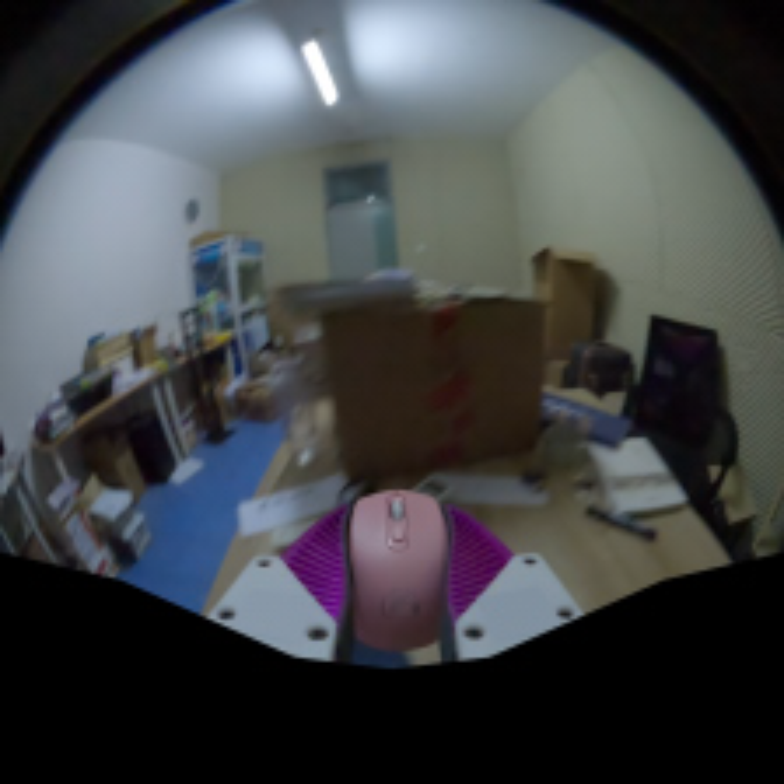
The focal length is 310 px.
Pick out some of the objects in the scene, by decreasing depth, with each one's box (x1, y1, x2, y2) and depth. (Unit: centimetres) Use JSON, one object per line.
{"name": "cardboard box", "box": [234, 382, 280, 424], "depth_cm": 254.5}
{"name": "cardboard box", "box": [542, 360, 567, 388], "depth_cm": 195.8}
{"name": "cardboard box", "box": [532, 248, 595, 360], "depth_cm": 179.9}
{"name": "cardboard box", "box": [133, 326, 158, 368], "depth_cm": 175.7}
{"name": "black bag", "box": [564, 343, 634, 396], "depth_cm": 154.3}
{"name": "cardboard box", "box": [322, 298, 542, 480], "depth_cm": 50.5}
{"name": "white paper", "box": [427, 472, 550, 508], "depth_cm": 49.2}
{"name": "white paper", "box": [238, 472, 346, 536], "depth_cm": 48.1}
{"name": "white paper", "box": [588, 438, 686, 514], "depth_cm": 41.8}
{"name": "black marker", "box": [588, 504, 658, 539], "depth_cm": 33.6}

